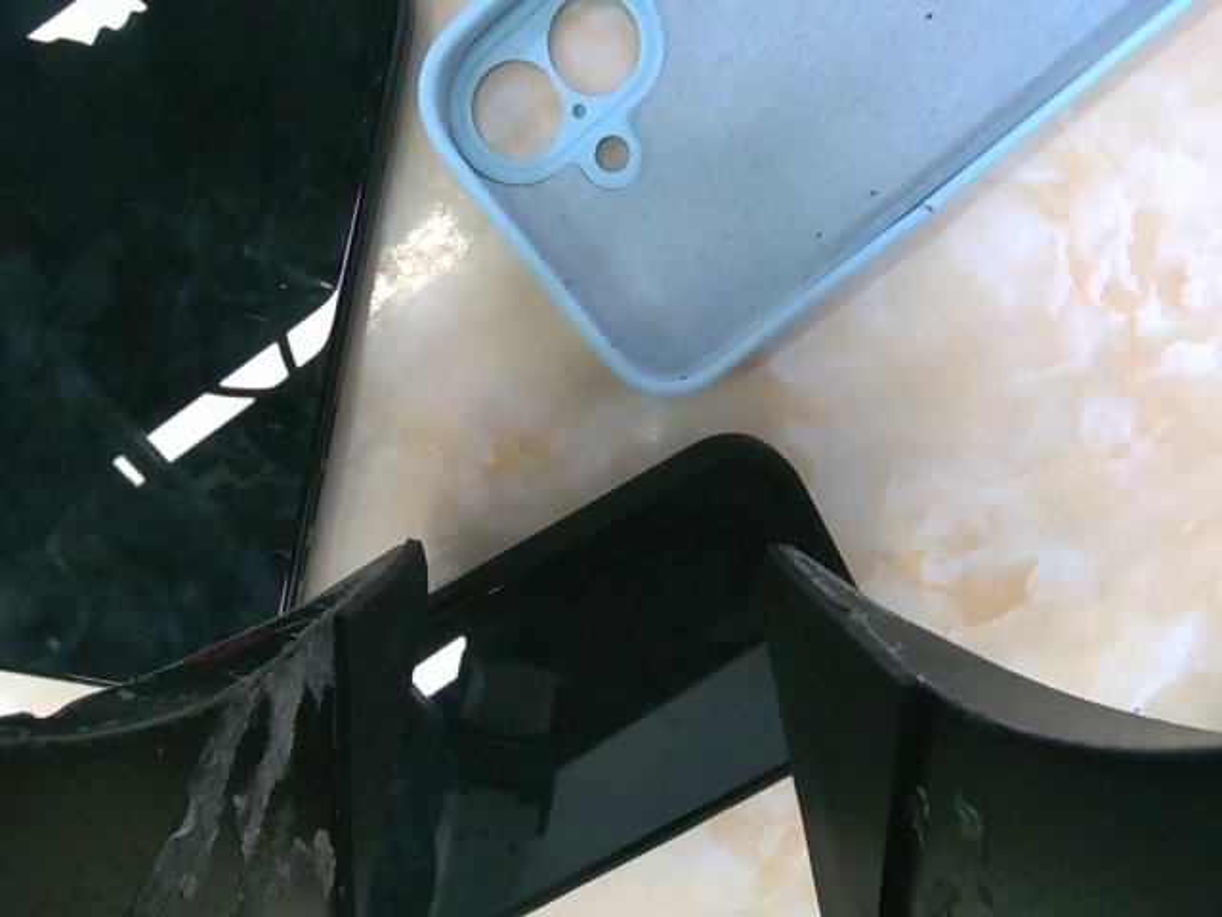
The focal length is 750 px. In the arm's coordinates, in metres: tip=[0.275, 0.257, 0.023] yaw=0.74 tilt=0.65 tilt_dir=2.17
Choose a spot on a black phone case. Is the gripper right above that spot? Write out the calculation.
Black phone case: at (648, 574)
Going straight down, the gripper lands at: (589, 555)
Offset right in the image ≈ 0.013 m
Offset up in the image ≈ -0.005 m
Image right, in the arm's axes = (cos(yaw), sin(yaw)) = (cos(0.74), sin(0.74)) = (0.738, 0.674)
Image up, in the arm's axes = (-sin(yaw), cos(yaw)) = (-0.674, 0.738)
Move = offset right × image right + offset up × image up = 0.013 × (0.738, 0.674) + (-0.005) × (-0.674, 0.738) = (0.013, 0.005) m
Target = tip + move = (0.275, 0.257) + (0.013, 0.005) = (0.288, 0.262) m
Distance to move = √(0.013² + 0.005²) = 0.014 m
Lined up (within 0.02 m)? 0.014 < 0.02, so yes
